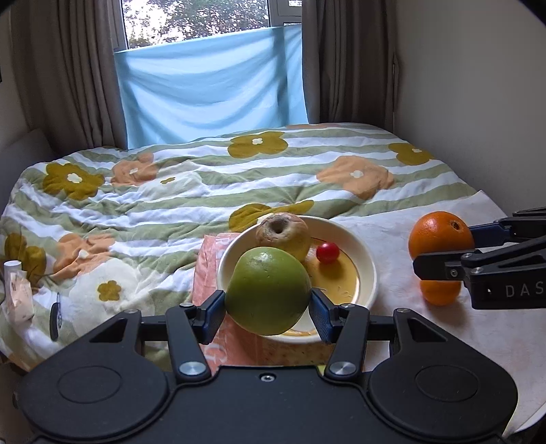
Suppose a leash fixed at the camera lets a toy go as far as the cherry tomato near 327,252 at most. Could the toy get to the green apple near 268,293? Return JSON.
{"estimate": "yes"}
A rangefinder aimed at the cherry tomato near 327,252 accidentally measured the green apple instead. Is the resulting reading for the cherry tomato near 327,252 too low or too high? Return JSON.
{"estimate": "too low"}
